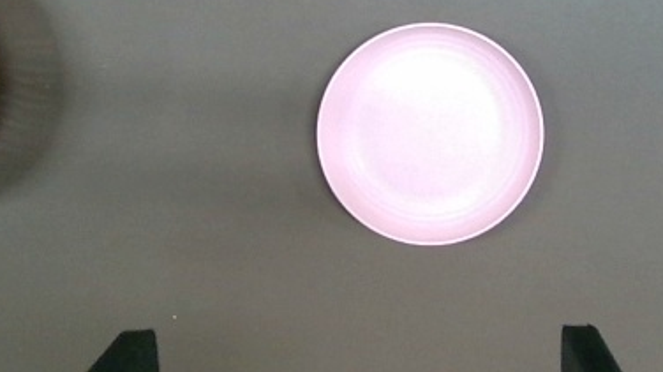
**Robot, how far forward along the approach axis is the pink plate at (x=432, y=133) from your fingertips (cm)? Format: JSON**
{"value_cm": 44.6}

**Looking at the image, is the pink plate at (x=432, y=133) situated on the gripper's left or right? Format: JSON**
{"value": "right"}

